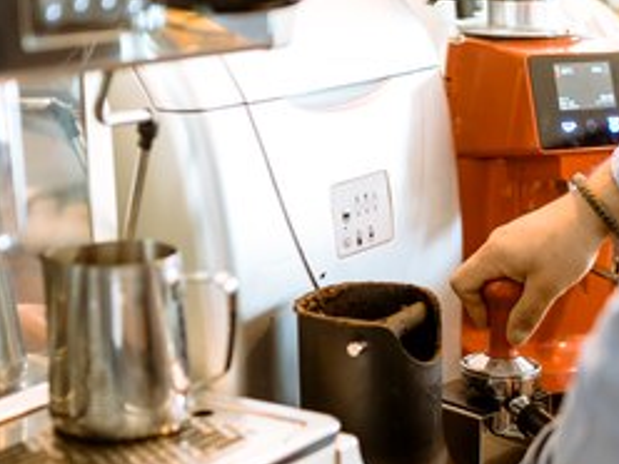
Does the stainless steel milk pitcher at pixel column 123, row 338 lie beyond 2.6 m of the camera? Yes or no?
no

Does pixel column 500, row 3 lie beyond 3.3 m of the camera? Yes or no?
no

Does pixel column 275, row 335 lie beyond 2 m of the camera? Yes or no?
no

